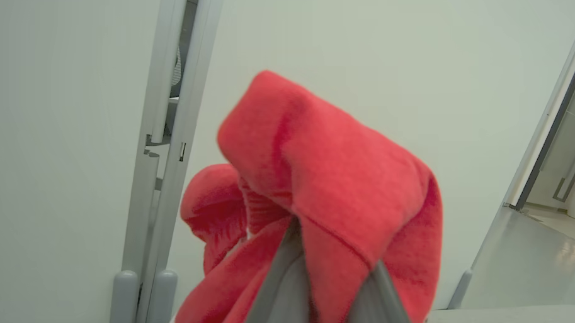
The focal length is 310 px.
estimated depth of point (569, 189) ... 3.587m.
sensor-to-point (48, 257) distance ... 0.559m.
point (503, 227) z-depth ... 2.685m.
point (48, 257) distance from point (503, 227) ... 3.272m.
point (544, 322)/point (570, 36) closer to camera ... Point (544, 322).
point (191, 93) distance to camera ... 0.560m.
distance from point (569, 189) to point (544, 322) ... 4.424m.
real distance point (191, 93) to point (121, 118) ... 0.119m.
